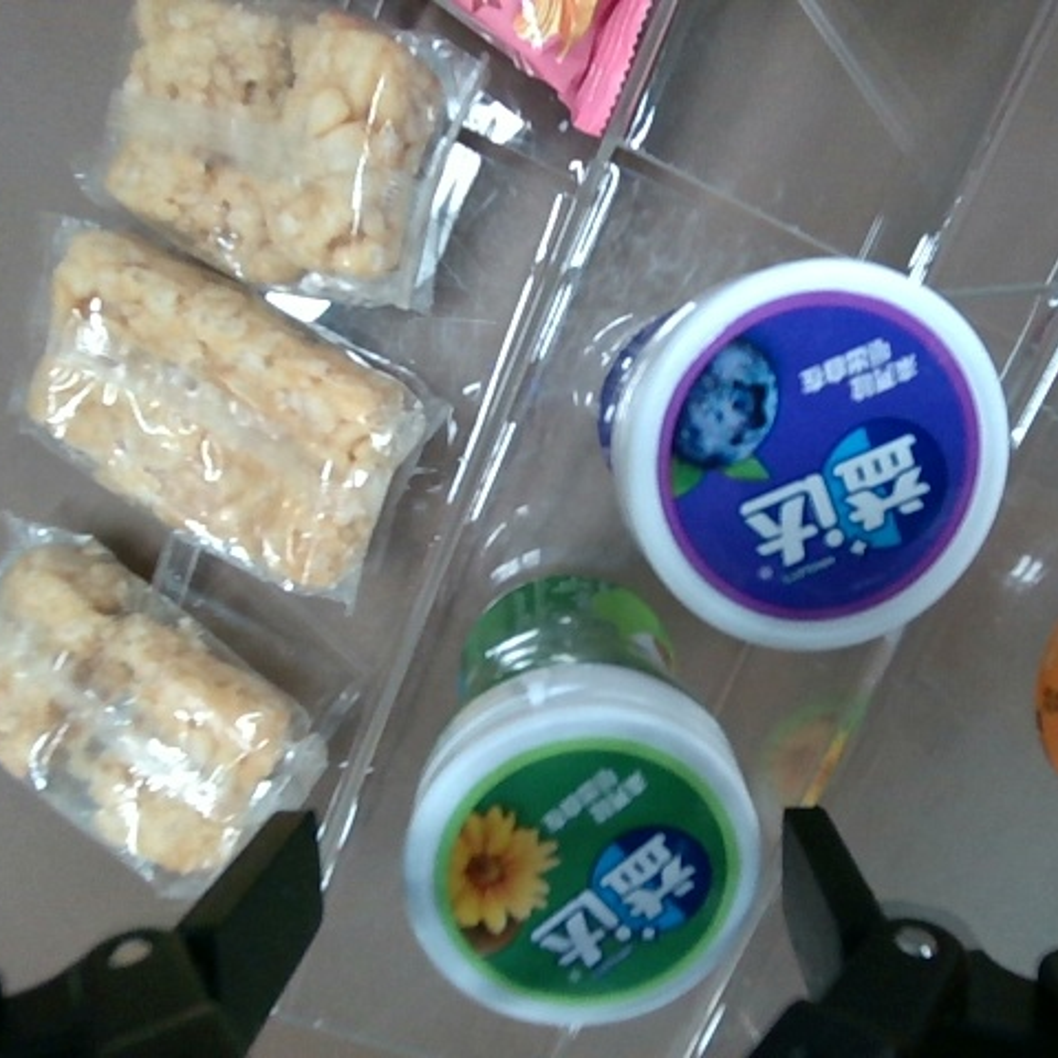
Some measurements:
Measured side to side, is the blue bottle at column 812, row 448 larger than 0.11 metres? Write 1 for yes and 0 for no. 0
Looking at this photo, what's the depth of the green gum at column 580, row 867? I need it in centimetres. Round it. It's about 12 centimetres away.
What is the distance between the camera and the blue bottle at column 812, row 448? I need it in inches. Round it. Its depth is about 4 inches.
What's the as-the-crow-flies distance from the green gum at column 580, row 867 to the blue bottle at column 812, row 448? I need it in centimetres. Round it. I'd say 7 centimetres.
